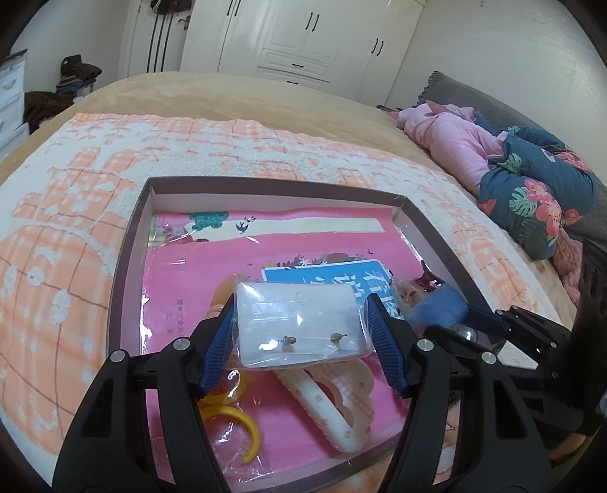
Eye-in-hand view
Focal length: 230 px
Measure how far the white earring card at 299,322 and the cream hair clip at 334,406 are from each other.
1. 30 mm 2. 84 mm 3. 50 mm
3

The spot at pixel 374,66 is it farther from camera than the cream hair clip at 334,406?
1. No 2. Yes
2

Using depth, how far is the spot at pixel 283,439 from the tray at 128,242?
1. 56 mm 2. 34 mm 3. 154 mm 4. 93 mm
3

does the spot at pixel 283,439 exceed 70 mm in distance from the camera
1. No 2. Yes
2

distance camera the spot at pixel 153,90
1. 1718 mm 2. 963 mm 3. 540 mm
3

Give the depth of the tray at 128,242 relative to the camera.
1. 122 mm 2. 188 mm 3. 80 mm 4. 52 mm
1

